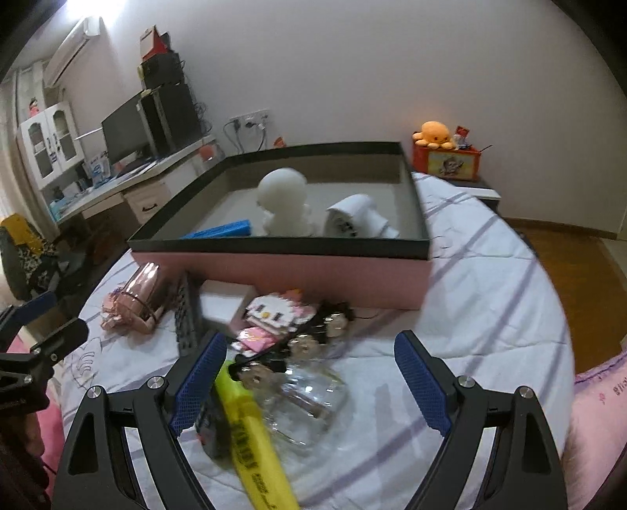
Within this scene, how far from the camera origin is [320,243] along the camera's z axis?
139 millimetres

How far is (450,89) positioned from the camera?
0.800 metres

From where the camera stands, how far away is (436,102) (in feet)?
2.880

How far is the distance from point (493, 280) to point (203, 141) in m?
1.359

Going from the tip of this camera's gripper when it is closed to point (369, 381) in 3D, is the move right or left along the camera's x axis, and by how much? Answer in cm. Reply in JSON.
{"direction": "right", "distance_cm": 3.3}

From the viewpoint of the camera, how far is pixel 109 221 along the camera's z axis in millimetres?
1717

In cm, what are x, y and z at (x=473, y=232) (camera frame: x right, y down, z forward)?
(16.5, -3.6, 20.0)

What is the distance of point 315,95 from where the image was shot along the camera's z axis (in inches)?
38.38

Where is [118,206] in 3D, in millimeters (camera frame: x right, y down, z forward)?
(-1724, -561, 1645)

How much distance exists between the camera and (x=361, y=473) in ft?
0.277

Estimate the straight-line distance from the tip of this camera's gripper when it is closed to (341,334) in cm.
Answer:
3.0

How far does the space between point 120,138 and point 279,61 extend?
42.76 inches

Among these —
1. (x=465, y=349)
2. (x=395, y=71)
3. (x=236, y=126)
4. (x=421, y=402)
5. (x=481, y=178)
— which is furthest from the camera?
(x=236, y=126)

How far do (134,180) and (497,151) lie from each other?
6.158 feet

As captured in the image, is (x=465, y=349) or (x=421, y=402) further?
(x=465, y=349)

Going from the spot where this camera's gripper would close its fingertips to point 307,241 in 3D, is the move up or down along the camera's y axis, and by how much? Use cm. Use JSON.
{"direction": "up", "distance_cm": 5.3}

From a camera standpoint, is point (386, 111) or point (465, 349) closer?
point (465, 349)

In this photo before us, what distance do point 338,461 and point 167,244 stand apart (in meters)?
0.196

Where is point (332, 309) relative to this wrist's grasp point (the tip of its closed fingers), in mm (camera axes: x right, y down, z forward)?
(14, -10, 24)

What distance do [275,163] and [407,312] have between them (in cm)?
28.6

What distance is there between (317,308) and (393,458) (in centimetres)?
10.4

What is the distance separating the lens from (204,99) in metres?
1.015

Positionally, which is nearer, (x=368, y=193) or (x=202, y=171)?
(x=368, y=193)

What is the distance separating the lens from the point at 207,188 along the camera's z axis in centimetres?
31.7

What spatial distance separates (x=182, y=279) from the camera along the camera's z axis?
0.176 meters

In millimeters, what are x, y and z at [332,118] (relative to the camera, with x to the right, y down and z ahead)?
(122, -759, 1050)

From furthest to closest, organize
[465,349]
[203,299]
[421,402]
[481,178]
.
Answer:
[481,178] > [203,299] > [465,349] > [421,402]
